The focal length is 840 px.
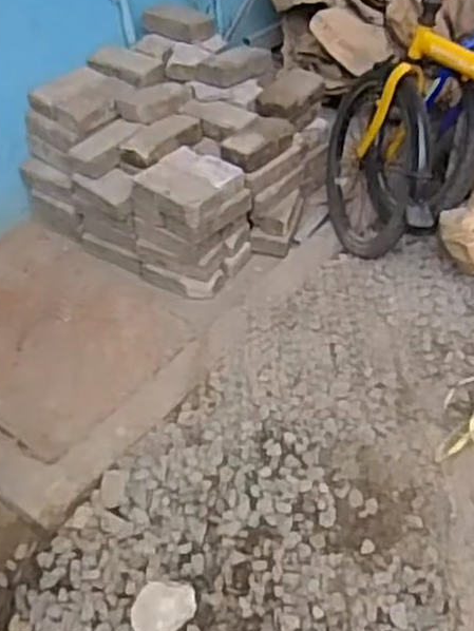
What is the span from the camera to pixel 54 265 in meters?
2.407

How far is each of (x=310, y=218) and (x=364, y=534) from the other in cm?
107.7

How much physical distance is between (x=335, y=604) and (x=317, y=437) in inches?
13.88

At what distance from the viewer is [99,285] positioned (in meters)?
2.353

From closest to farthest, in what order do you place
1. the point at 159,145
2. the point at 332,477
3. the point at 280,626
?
the point at 280,626, the point at 332,477, the point at 159,145

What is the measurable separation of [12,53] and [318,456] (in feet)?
4.687

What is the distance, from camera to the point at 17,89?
235.1 cm

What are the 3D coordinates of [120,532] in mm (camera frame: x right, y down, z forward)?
(-235, 434, 1746)

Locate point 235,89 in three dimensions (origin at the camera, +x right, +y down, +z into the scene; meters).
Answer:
(-0.003, -0.655, 2.382)

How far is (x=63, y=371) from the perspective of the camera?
2.119 m

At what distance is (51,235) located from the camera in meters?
2.489

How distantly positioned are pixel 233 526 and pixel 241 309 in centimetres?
64.7

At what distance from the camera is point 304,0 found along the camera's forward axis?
9.100ft

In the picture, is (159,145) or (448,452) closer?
(448,452)

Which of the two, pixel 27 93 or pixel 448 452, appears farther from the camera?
pixel 27 93

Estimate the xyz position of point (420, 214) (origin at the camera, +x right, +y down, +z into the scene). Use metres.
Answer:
(0.424, -0.235, 1.930)

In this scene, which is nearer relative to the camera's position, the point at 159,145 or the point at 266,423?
the point at 266,423

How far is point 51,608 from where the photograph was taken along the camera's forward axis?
1666mm

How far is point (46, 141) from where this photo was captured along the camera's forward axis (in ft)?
7.652

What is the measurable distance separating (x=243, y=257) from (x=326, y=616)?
1062 mm

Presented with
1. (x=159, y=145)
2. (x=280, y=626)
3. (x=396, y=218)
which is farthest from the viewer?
(x=159, y=145)

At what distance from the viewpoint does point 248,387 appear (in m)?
1.945

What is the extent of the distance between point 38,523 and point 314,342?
73.1 cm
